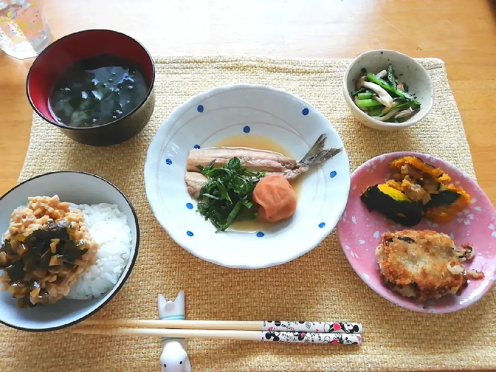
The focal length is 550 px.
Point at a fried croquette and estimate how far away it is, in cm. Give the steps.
Location: (422, 263)
Edge pixels: (375, 253), (465, 272)
Size in pixels = √((465 − 375)² + (272 − 253)²) = 92 px
Actual size ≈ 7.1 cm
Distance from the camera = focal length × actual size / size in pixels = 550 × 7.1 / 92 = 42.4 cm
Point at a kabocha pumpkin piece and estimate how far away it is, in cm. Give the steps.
Location: (392, 204)
Edge pixels: (364, 191), (421, 218)
Size in pixels = √((421 − 364)² + (218 − 191)²) = 63 px
Actual size ≈ 5.3 cm
Distance from the camera = focal length × actual size / size in pixels = 550 × 5.3 / 63 = 46.3 cm
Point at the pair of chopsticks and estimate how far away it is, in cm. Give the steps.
Location: (230, 329)
Edge pixels: (73, 327), (360, 334)
Size in pixels = √((360 − 73)² + (334 − 327)²) = 287 px
Actual size ≈ 21.8 cm
Distance from the camera = focal length × actual size / size in pixels = 550 × 21.8 / 287 = 41.8 cm
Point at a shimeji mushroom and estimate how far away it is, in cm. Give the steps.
Location: (380, 93)
Edge pixels: (363, 81), (392, 105)
Size in pixels = √((392 − 363)² + (105 − 81)²) = 38 px
Actual size ≈ 3.4 cm
Distance from the camera = focal length × actual size / size in pixels = 550 × 3.4 / 38 = 49.2 cm
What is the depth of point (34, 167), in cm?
47.8
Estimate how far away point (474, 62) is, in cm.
55.5
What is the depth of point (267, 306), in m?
0.430
